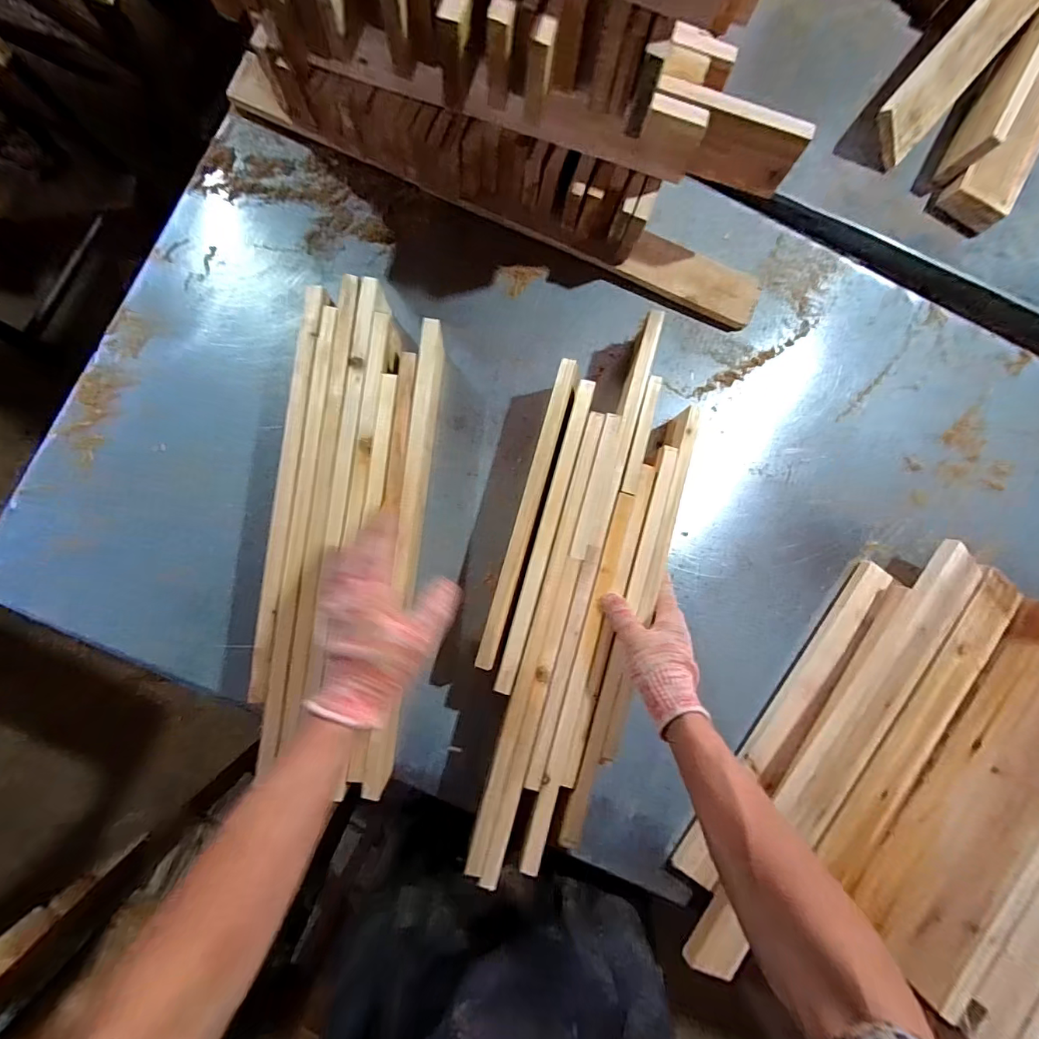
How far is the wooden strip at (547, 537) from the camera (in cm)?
54.6
